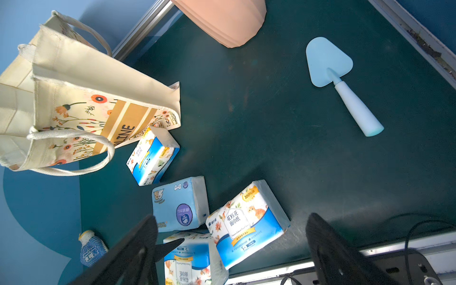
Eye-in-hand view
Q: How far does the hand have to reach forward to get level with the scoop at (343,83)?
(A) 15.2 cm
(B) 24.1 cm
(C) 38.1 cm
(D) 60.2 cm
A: B
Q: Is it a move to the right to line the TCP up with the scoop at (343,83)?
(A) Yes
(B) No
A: A
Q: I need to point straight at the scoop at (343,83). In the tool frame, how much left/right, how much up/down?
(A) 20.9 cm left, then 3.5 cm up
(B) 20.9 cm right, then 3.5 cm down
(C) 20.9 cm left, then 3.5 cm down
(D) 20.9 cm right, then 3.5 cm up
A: D
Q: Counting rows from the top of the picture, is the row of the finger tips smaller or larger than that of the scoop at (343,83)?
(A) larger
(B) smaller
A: A
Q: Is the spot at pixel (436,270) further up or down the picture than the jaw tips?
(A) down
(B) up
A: A
